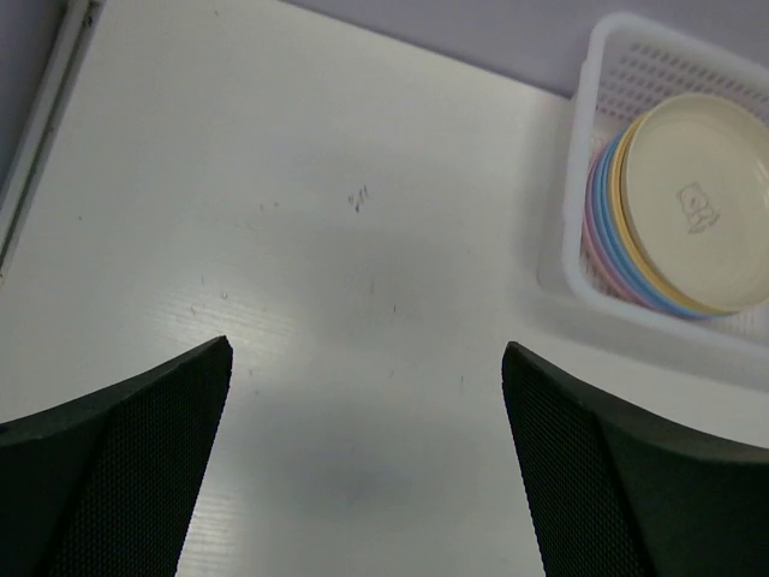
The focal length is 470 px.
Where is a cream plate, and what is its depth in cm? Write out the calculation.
Location: (695, 191)
Endpoints: (695, 95), (695, 299)
Span in pixels = 299 − 95 = 204 px
Actual span ≈ 18.6 cm
Distance = focal length × actual span / span in pixels = 470 × 18.6 / 204 = 42.9 cm
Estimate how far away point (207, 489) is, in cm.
35.1
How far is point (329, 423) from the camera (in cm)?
38.1
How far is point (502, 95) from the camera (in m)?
0.48
